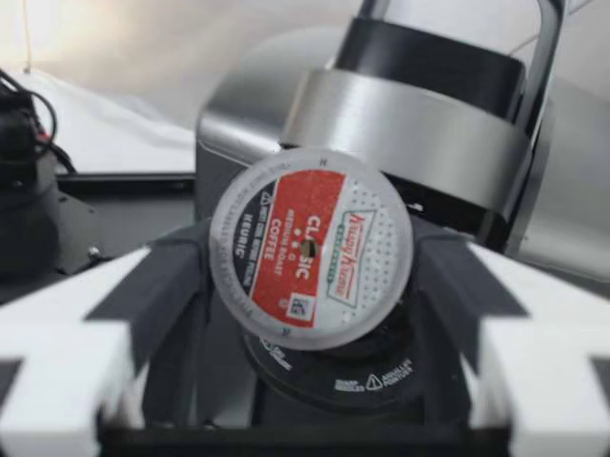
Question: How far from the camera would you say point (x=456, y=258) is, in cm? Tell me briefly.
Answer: About 9.4 cm from the camera.

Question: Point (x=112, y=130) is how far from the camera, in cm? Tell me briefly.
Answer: Approximately 86.7 cm.

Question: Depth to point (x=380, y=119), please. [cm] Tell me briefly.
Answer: Somewhere near 21.6 cm.

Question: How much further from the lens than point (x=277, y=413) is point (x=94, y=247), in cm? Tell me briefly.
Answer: 18.3 cm behind.

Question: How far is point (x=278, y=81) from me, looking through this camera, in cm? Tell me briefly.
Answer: Looks like 34.5 cm.

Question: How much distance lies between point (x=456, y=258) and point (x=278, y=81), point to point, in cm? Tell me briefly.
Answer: approx 27.1 cm

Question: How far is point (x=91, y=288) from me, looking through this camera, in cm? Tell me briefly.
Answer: Roughly 8.0 cm.

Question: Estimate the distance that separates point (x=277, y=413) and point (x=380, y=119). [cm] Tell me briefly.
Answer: Straight line: 28.3 cm.

